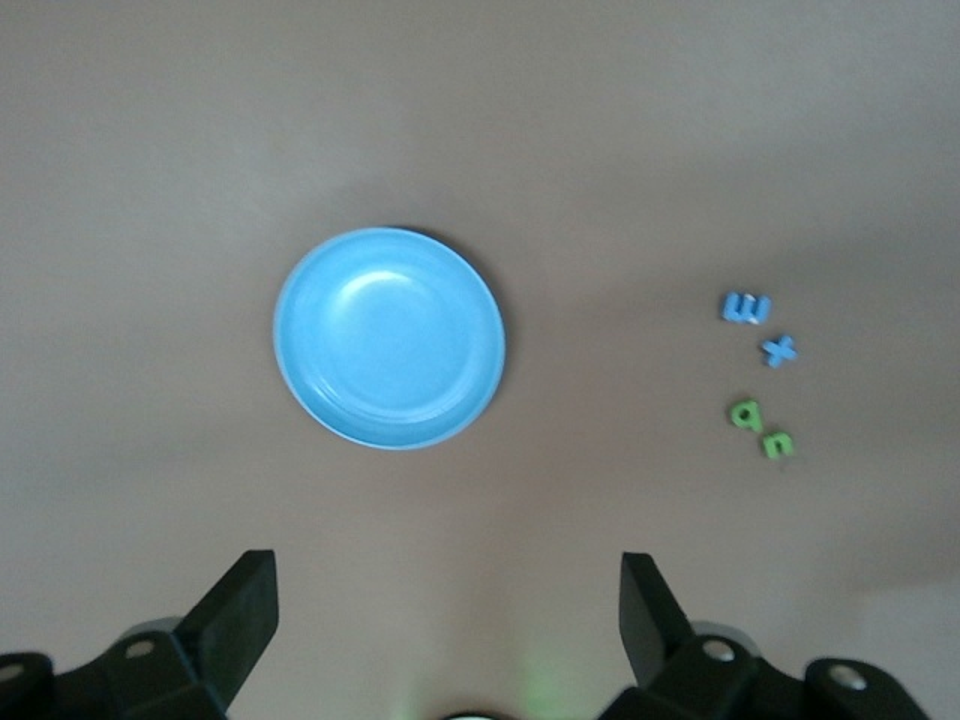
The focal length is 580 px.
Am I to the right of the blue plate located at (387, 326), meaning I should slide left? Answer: yes
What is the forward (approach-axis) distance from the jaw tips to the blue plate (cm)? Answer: 36.1cm.
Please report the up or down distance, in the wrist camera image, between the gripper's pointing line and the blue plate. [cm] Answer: Go 6.6cm up.
